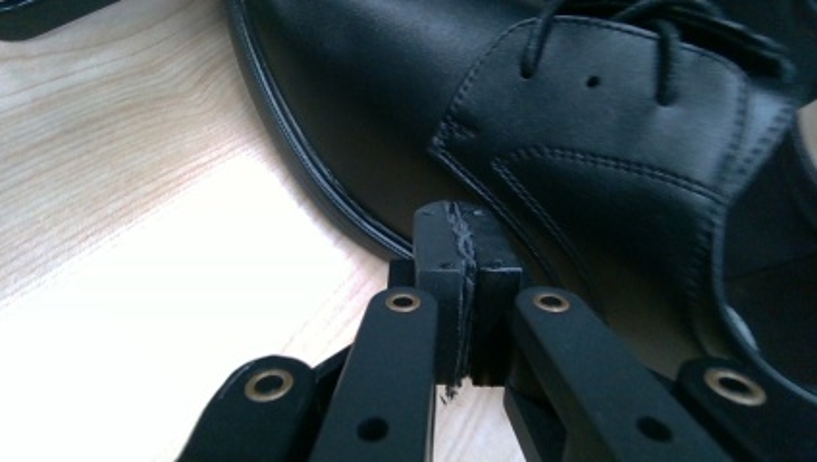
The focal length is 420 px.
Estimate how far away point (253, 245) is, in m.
0.152
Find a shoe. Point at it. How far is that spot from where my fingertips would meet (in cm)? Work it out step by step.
Where the fingertips would meet: pixel (444, 258), depth: about 11.4 cm
Shoe: pixel (586, 114), depth: about 10.6 cm
Forward = object depth - fingertip depth = 10.6 - 11.4 = -0.8 cm
Right of the fingertips: about 3.6 cm
Down from the fingertips: about -3.7 cm
Distance = sqrt(forward^2 + right^2 + down^2) = sqrt((-0.8)^2 + 3.6^2 + (-3.7)^2) = 5.2 cm
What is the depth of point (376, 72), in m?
0.131
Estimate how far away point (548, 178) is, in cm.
11.0
